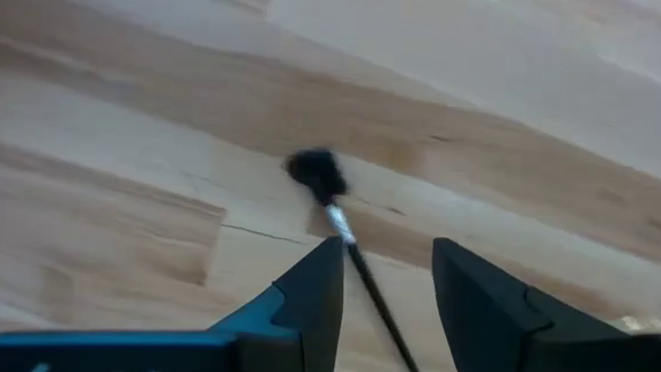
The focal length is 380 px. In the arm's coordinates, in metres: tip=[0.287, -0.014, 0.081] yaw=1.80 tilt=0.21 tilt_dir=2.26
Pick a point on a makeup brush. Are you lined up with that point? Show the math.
Makeup brush: at (312, 165)
Where the gripper would land: (350, 189)
Gap right in the image: about -0.019 m
Gap up in the image: about 0.013 m
Image right, in the arm's axes = (cos(yaw), sin(yaw)) = (cos(1.80), sin(1.80)) = (-0.227, 0.974)
Image up, in the arm's axes = (-sin(yaw), cos(yaw)) = (-0.974, -0.227)
Move = gap right * image right + gap up * image up = -0.019 * (-0.227, 0.974) + 0.013 * (-0.974, -0.227) = (-0.008, -0.021) m
New position = tip + move = (0.287, -0.014) + (-0.008, -0.021) = (0.279, -0.035) m
Distance to move = sqrt((-0.008)^2 + (-0.021)^2) = 0.022 m
Lined up (within 0.02 m)? 0.022 >= 0.02, so no
